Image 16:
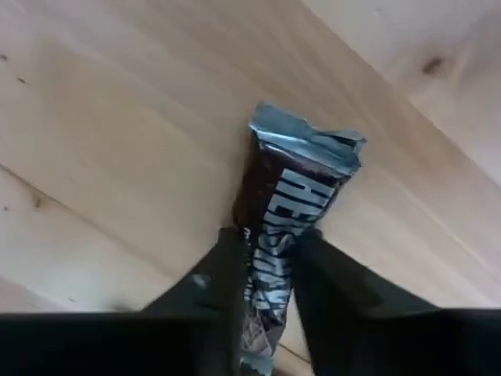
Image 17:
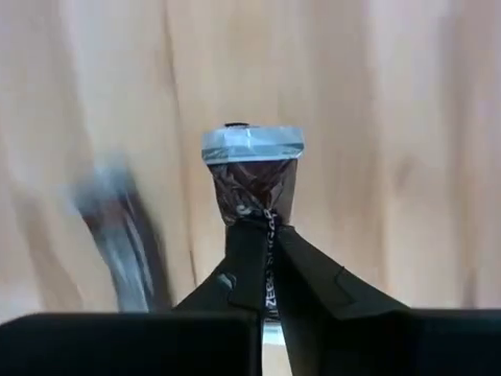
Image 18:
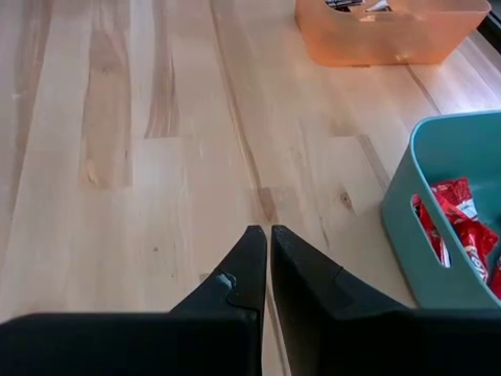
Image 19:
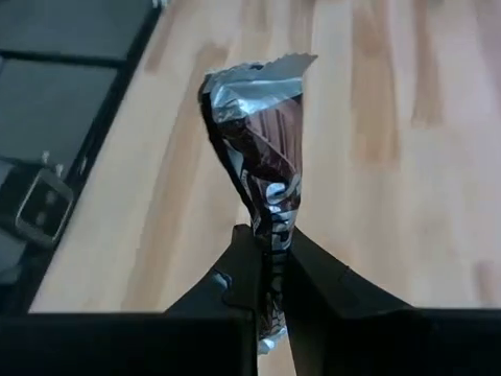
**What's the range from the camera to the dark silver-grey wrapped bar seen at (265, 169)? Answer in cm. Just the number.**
8.2

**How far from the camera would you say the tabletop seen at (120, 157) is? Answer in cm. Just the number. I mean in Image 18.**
28.4

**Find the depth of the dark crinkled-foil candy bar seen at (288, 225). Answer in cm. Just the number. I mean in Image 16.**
9.3

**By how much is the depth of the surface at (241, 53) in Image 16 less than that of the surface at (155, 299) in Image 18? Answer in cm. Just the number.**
14.4

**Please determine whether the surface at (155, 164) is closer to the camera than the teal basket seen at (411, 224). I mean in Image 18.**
nope

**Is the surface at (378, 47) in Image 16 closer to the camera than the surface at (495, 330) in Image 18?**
nope

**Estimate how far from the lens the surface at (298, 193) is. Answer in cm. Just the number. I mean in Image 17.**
15.8

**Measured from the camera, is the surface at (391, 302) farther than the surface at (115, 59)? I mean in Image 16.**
nope

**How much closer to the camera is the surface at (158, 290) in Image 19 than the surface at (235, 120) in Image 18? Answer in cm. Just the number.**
7.1

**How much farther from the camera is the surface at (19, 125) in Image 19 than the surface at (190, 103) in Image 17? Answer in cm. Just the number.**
131.2

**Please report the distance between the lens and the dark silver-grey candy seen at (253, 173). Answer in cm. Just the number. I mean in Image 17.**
9.5

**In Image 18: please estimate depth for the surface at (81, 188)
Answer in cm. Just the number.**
26.4

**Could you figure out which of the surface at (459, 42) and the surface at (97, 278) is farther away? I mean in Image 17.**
surface at (97, 278)

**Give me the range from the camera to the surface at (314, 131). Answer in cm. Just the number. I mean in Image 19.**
31.5

